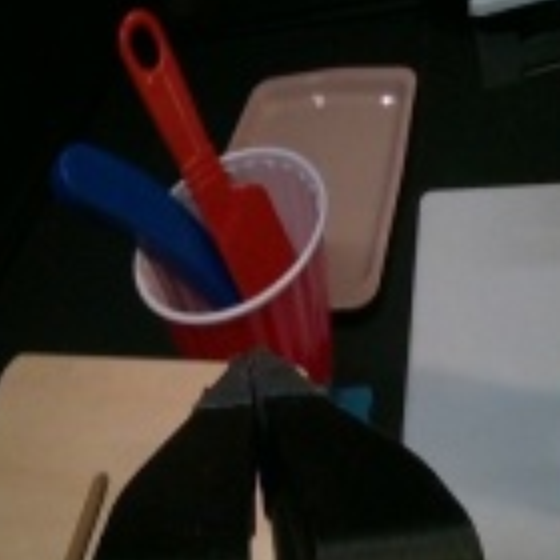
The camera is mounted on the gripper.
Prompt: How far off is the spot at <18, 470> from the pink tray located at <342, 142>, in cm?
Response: Around 33.9 centimetres.

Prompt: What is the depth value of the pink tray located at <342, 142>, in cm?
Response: About 51.4 centimetres.

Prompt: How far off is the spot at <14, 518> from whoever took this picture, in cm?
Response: Roughly 23.5 centimetres from the viewpoint.

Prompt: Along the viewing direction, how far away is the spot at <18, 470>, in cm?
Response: About 24.9 centimetres from the camera.

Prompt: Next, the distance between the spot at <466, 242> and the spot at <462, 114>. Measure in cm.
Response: Best guess: 11.5 centimetres.

